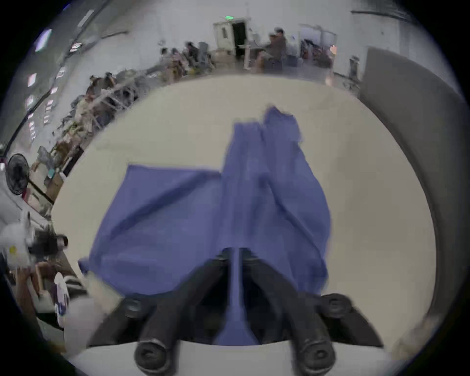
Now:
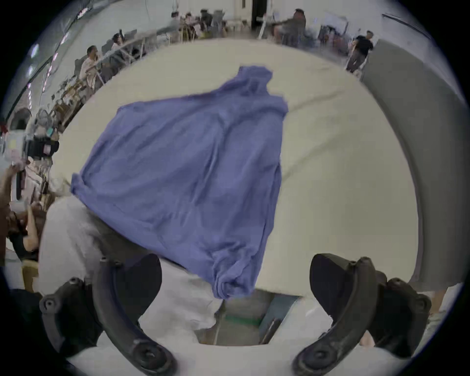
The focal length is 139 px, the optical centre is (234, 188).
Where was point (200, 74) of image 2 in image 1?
[200, 135]
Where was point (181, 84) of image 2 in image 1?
[178, 154]
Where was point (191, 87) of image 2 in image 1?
[193, 161]
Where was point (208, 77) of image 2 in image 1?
[211, 141]
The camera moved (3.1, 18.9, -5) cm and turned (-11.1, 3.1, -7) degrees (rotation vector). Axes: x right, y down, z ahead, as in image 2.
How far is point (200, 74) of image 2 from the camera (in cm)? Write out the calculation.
Same point in image 1: (200, 135)
Lens distortion: too large to triangulate
Depth ≈ 41.6 cm
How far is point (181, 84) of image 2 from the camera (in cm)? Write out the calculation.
Same point in image 1: (178, 154)
Lens distortion: too large to triangulate
Depth ≈ 38.7 cm
